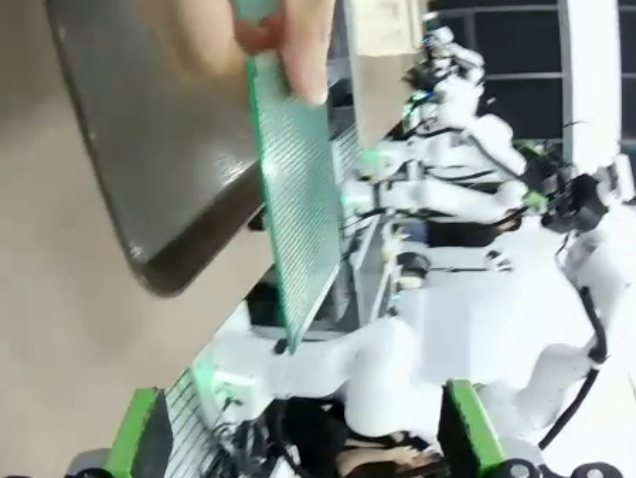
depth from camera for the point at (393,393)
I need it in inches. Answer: 35.6 inches
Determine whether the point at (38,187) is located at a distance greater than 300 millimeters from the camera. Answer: yes
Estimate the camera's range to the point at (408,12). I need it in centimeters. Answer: 158.4 centimeters
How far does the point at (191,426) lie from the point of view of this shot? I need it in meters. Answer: 0.939 meters
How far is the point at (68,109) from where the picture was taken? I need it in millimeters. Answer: 465 millimeters
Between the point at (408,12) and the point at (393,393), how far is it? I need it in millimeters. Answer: 1257 millimeters
